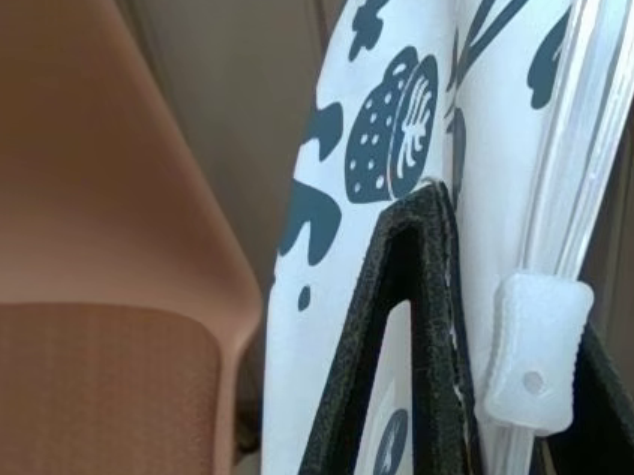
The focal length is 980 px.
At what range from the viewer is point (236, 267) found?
24.74 inches

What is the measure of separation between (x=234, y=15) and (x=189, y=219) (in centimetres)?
18.8

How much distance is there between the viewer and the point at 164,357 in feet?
2.04

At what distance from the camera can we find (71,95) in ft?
2.00

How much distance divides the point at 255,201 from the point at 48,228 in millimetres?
252

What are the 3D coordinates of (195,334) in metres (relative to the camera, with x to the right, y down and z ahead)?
(-0.077, 0.063, 0.629)

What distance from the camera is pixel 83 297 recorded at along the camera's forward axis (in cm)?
70.7

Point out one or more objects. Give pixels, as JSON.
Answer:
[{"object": "small white zip slider", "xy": [537, 357]}]

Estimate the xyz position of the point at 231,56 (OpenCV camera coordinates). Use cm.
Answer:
(-6.6, -14.1, 76.5)

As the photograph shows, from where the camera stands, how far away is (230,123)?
819 mm

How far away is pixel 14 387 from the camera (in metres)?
0.62

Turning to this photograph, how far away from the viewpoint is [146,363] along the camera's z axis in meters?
0.62

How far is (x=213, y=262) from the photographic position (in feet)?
2.10
